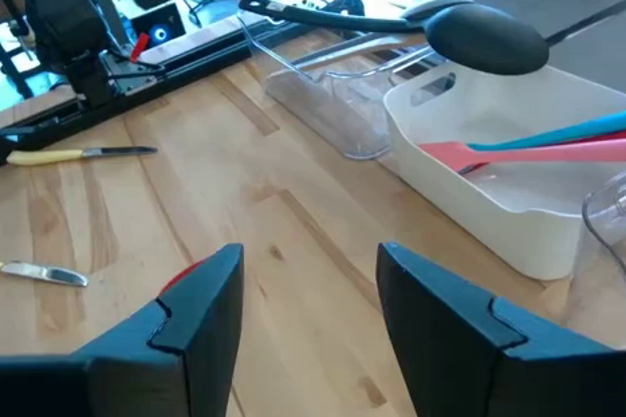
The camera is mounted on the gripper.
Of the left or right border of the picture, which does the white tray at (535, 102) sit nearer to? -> right
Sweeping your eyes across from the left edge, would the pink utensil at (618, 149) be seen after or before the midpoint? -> after
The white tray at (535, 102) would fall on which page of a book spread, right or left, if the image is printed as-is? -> right
